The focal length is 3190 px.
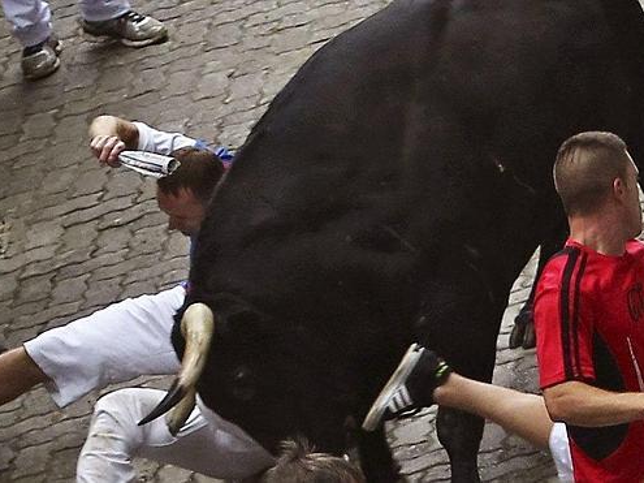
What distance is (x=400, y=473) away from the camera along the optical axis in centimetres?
1119

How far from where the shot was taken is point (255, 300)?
9.62m

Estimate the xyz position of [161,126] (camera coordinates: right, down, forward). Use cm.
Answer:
(-88, -63, 1761)

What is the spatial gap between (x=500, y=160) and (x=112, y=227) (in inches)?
229

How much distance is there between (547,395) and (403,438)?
12.2 feet

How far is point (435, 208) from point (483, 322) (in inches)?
16.2

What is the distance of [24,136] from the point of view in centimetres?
1846

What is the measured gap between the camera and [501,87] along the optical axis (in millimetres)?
10628

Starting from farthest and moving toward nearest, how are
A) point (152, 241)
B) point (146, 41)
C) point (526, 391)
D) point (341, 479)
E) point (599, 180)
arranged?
point (146, 41) → point (152, 241) → point (526, 391) → point (599, 180) → point (341, 479)

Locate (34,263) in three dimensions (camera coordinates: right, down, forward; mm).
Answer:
(-1437, 111, 15947)

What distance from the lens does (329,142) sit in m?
10.2

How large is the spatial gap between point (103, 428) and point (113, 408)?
4.5 inches

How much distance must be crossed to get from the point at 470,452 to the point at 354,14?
8.43 metres

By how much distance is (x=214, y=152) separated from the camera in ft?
36.8

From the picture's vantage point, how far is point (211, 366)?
9.53m

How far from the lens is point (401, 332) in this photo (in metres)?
10.0

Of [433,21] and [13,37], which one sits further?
[13,37]

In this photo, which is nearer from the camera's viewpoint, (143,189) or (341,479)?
(341,479)

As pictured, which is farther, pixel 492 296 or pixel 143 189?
pixel 143 189

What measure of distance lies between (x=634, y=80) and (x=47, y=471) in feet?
9.88

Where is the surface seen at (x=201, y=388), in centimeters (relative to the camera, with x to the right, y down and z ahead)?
(-36, 44, 957)

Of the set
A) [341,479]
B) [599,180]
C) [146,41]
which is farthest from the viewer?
[146,41]

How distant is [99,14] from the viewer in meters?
19.6
